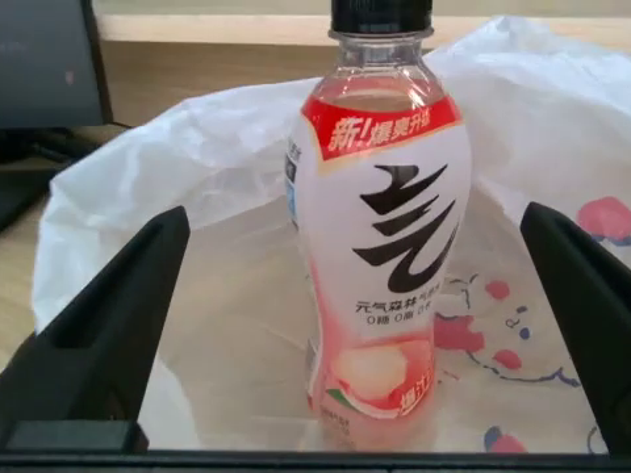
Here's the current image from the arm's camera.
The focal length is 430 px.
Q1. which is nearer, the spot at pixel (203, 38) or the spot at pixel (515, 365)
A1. spot at pixel (515, 365)

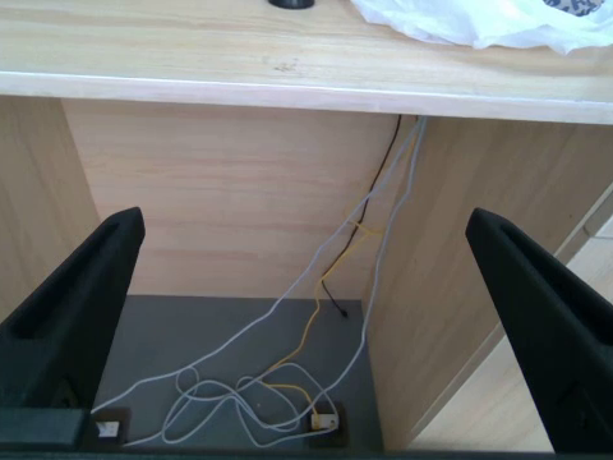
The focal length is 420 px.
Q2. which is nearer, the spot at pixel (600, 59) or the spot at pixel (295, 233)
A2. spot at pixel (600, 59)

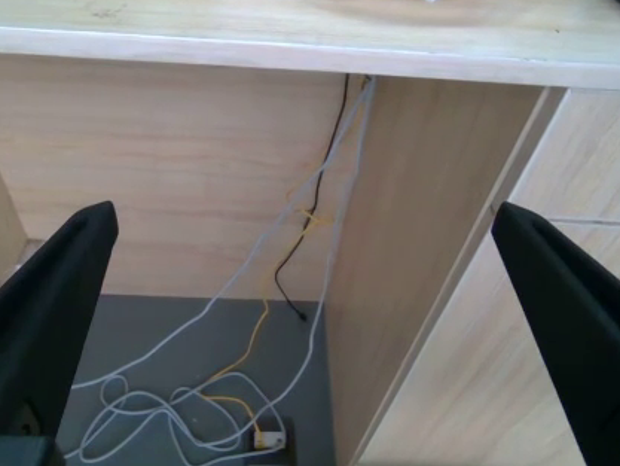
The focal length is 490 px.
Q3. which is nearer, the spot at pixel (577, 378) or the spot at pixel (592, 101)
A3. spot at pixel (577, 378)

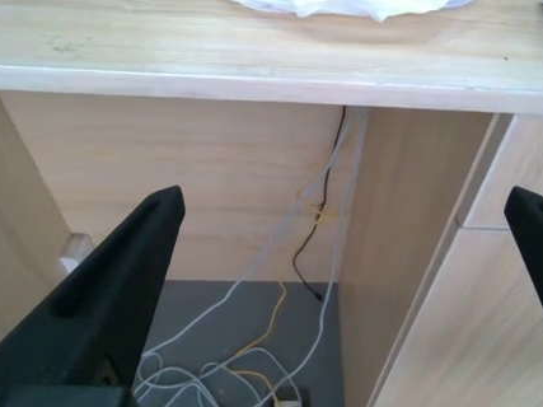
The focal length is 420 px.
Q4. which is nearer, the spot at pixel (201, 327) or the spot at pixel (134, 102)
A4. spot at pixel (134, 102)

